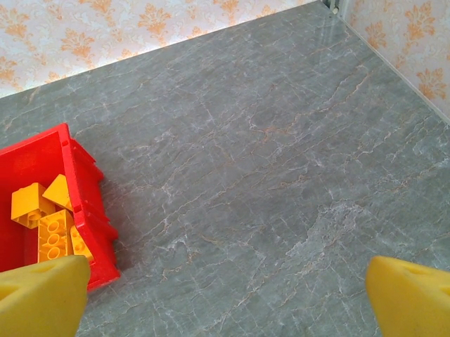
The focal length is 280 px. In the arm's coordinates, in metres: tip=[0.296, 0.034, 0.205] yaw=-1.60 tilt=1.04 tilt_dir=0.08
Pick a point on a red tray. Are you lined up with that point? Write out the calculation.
Red tray: pixel (36, 159)
Going straight down, the gripper lands at: (264, 316)
Offset right in the picture ≈ -0.252 m
Offset up in the picture ≈ 0.161 m
Picture right, in the arm's axes = (cos(yaw), sin(yaw)) = (cos(-1.60), sin(-1.60)) = (-0.029, -1.000)
Picture up, in the arm's axes = (-sin(yaw), cos(yaw)) = (1.000, -0.029)
Move = offset right × picture right + offset up × picture up = -0.252 × (-0.029, -1.000) + 0.161 × (1.000, -0.029) = (0.168, 0.247) m
Target = tip + move = (0.296, 0.034) + (0.168, 0.247) = (0.464, 0.281) m
Distance to move = √(0.168² + 0.247²) = 0.299 m
Lined up (within 0.02 m)? 0.299 ≥ 0.02, so no
